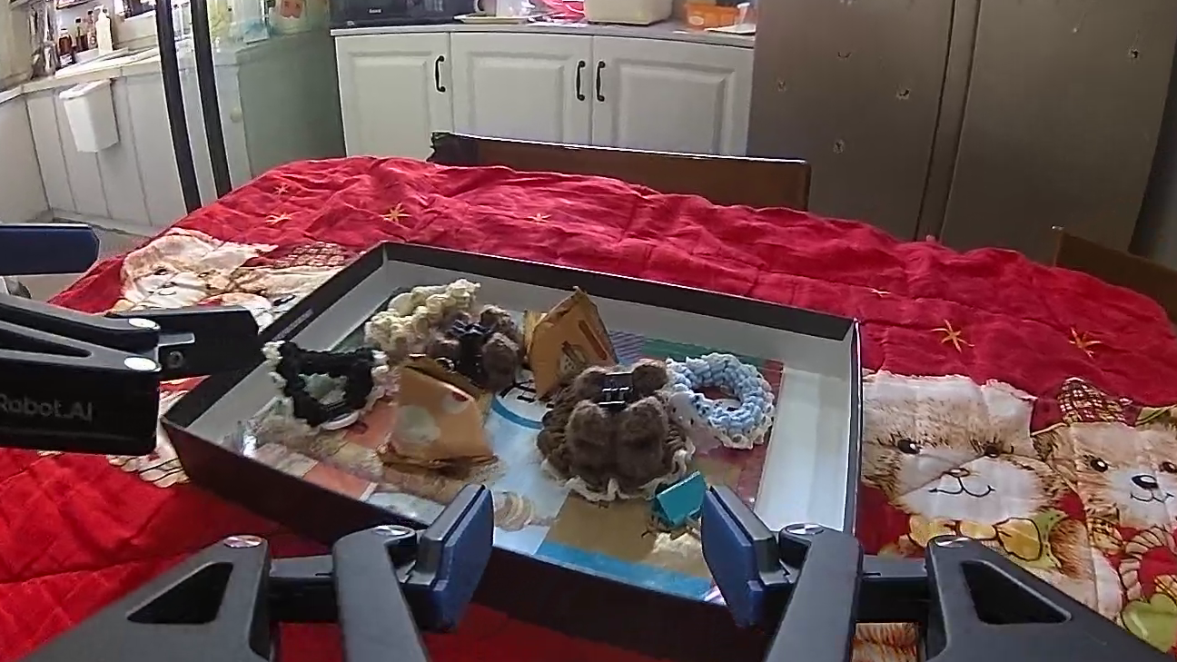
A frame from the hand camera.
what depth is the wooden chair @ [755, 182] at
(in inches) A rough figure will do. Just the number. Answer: 28
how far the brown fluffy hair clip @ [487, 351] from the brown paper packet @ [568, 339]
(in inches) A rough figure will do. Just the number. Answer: 2
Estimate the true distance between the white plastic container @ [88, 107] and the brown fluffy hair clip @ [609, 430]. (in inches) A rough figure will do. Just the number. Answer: 117
